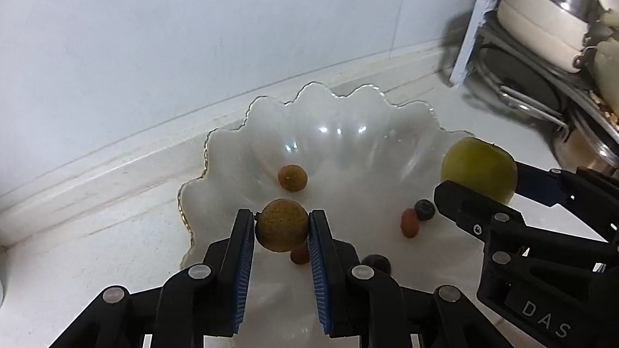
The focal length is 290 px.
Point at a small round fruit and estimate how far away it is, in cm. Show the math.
Position in the image: (292, 177)
Edges: (286, 165), (299, 191)
Size in pixels = √((299 - 286)² + (191 - 165)²) = 29 px
True size ≈ 2.8 cm
Depth = focal length × true size / size in pixels = 290 × 2.8 / 29 = 28.0 cm
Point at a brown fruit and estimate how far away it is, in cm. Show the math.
Position in the image: (283, 225)
Edges: (281, 198), (281, 252)
Size in pixels = 252 - 198 = 54 px
True size ≈ 2.2 cm
Depth = focal length × true size / size in pixels = 290 × 2.2 / 54 = 11.8 cm
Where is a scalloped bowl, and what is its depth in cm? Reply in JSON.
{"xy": [382, 117], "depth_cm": 29.4}
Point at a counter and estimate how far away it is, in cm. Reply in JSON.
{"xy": [64, 276], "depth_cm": 20.7}
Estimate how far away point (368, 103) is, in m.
0.30
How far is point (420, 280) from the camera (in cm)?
21.0
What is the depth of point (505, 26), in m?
0.30
